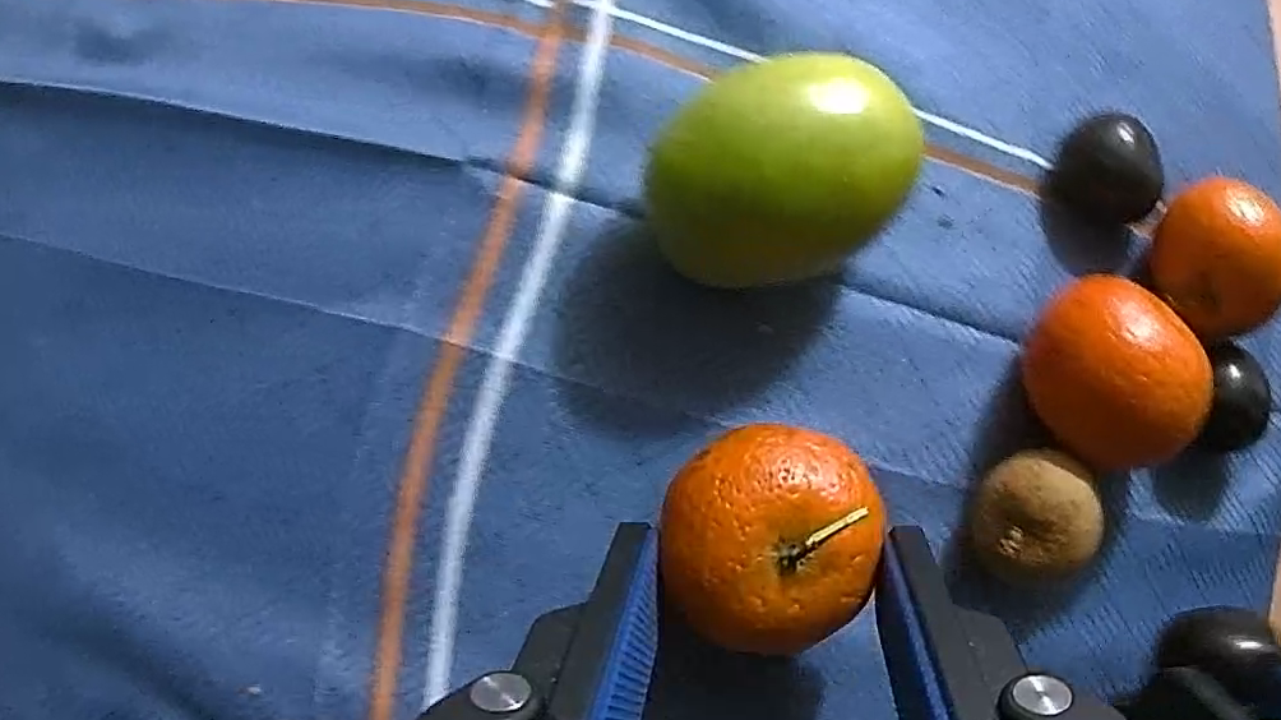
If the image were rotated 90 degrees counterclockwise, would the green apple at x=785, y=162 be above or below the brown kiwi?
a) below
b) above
a)
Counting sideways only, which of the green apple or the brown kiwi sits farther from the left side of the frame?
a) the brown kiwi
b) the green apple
a)
